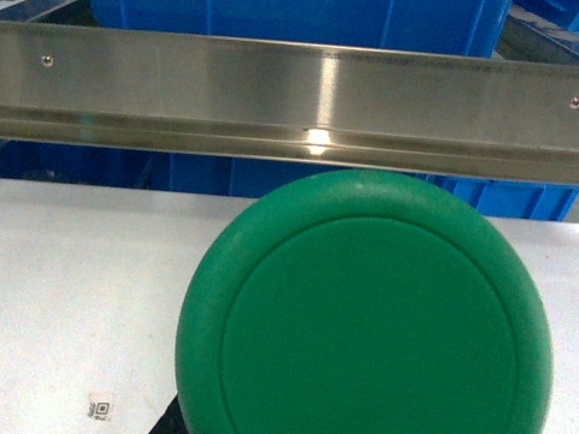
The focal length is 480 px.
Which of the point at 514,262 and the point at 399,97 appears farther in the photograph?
the point at 399,97

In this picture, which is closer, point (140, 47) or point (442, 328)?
point (442, 328)

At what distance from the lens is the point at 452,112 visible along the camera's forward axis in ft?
1.226

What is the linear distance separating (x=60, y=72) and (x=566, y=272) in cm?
47.8

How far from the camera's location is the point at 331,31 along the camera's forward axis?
0.369 metres

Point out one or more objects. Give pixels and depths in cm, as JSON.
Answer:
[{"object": "green button", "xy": [365, 339], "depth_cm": 6.5}]

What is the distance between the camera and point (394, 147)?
399mm

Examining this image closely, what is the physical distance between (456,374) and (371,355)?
0.038ft

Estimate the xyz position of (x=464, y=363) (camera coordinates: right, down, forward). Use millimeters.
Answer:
(23, 20, 65)

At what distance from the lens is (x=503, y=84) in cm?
36.0

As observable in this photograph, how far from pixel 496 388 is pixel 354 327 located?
0.021 meters

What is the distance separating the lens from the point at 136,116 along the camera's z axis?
0.382 m

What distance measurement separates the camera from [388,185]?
6.3 cm

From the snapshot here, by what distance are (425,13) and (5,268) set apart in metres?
0.395

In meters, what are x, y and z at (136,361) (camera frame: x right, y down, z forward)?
(-0.113, 0.107, 0.350)

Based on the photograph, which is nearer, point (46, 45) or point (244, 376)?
point (244, 376)

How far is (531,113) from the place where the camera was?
1.232 feet

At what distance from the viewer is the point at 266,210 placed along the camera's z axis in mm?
64
